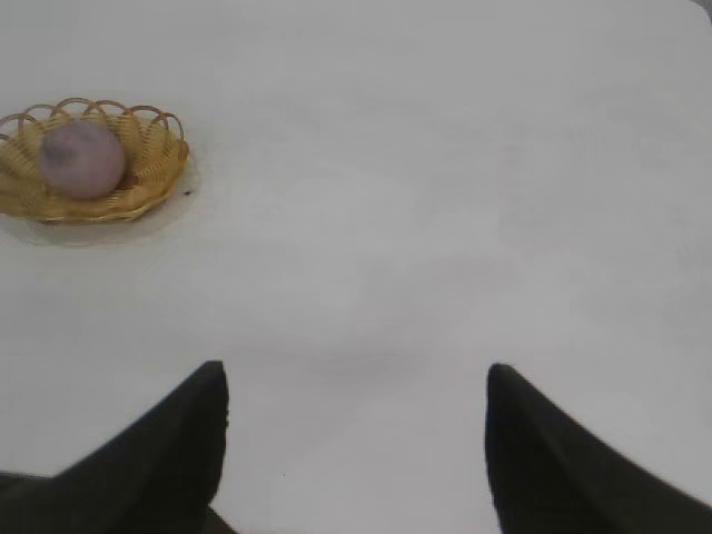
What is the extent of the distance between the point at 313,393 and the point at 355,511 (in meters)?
0.08

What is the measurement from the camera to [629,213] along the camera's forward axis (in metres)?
0.46

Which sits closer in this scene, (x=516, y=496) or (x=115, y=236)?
(x=516, y=496)

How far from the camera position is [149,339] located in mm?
395

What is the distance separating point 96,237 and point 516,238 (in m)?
0.33

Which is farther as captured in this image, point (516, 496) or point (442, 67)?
point (442, 67)

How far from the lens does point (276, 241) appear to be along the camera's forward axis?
442mm

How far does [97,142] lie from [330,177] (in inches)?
7.15

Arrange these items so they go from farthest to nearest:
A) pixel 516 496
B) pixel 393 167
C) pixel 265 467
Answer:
pixel 393 167 > pixel 265 467 > pixel 516 496

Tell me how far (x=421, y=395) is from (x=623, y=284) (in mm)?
175

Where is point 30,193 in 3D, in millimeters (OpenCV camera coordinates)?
(-255, -48, 448)

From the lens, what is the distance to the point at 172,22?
0.60 meters

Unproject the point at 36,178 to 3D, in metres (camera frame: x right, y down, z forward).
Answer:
(-0.257, -0.061, 0.457)

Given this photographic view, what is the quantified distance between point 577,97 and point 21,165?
48.5cm

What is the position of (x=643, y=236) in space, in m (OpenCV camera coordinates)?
(0.220, -0.014, 0.445)

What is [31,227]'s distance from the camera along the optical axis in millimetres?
448

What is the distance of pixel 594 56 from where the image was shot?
1.857 feet

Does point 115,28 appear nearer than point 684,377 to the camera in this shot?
No

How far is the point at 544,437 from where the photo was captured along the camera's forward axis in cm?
9.1

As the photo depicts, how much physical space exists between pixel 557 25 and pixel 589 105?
11.9 centimetres

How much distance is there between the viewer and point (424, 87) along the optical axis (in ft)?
1.78

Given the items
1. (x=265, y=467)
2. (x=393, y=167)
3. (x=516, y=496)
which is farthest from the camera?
(x=393, y=167)

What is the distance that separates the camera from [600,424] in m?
0.36
